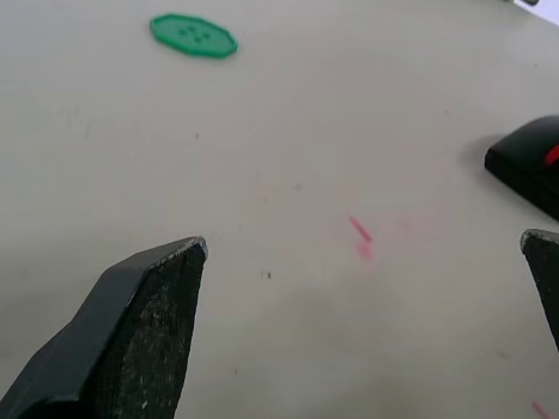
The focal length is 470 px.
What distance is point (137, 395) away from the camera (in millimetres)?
68

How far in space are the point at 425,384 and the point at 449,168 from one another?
130 millimetres

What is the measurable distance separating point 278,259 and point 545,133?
179 millimetres

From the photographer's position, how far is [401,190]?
197 millimetres

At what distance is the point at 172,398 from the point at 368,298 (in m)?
0.076

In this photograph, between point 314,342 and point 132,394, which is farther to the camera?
point 314,342

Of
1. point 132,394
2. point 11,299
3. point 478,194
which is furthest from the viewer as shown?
point 478,194

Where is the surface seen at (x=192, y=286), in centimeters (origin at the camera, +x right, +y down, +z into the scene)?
(-1.7, 1.5, 9.5)

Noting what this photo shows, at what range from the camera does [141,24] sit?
0.243m

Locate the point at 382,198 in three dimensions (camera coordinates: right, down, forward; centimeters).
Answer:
(4.2, -0.4, 18.9)

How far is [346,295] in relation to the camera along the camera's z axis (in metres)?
0.143

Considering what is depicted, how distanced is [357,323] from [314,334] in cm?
1.5

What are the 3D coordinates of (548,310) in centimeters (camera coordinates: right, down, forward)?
(5.5, 2.1, 9.1)

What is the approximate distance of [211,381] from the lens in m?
0.107

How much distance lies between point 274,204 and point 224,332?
58 mm

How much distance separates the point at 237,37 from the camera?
0.880 feet

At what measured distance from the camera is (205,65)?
0.754 ft

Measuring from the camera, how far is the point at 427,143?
0.240 m

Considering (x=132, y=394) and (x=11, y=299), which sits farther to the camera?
(x=11, y=299)

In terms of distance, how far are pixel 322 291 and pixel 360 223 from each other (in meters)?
0.040

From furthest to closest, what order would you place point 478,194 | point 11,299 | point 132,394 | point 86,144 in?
point 478,194 > point 86,144 > point 11,299 > point 132,394

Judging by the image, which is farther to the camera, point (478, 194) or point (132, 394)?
point (478, 194)

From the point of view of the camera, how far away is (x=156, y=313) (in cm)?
7.5
